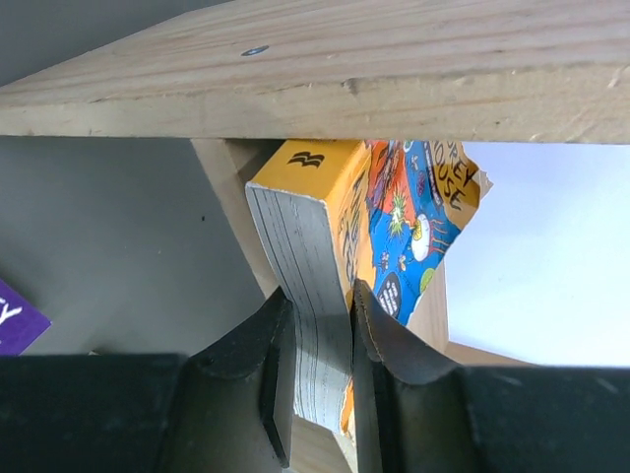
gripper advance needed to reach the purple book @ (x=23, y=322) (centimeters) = 3
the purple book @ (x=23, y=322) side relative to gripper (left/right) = left
